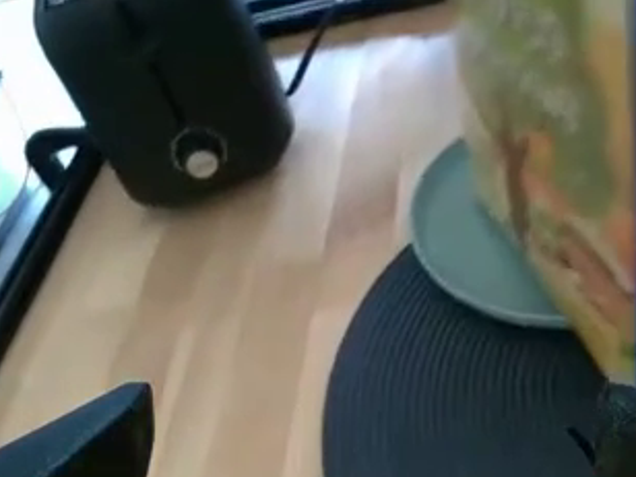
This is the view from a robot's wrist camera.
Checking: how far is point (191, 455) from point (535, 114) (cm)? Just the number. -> 25.7
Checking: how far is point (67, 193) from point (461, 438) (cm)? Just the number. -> 41.0
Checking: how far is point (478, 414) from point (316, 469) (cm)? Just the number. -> 8.9
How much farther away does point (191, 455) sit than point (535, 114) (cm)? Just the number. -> 9.9
